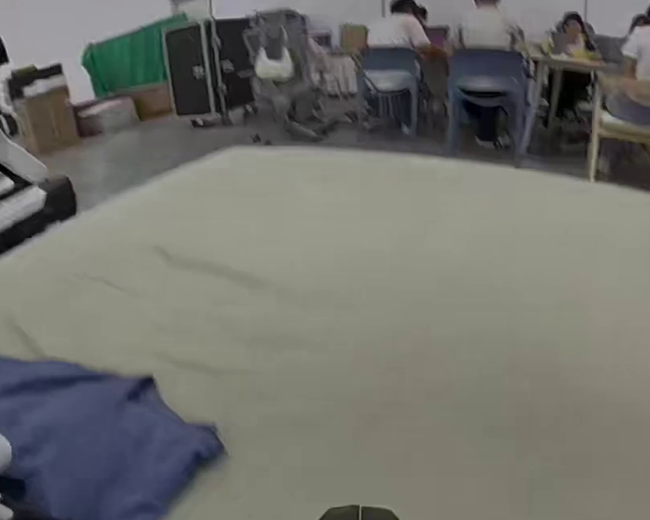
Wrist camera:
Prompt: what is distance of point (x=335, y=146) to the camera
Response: 12.1 ft.

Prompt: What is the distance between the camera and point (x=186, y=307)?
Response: 2.1 ft.

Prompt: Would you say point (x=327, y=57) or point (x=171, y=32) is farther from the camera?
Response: Point (x=171, y=32).

